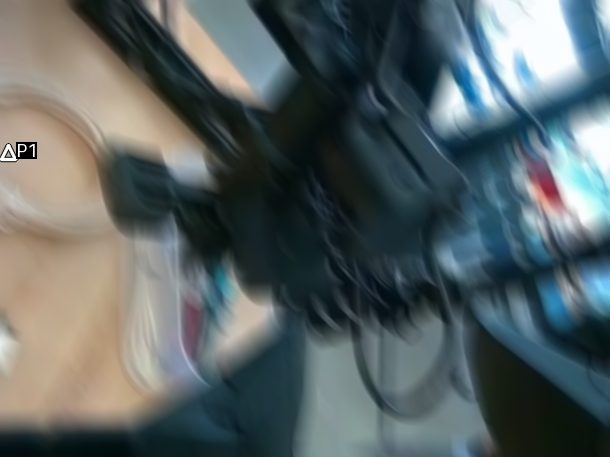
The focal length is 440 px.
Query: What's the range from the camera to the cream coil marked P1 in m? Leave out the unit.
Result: 0.322
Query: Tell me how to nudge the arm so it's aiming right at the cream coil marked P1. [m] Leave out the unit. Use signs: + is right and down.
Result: -0.259, -0.013
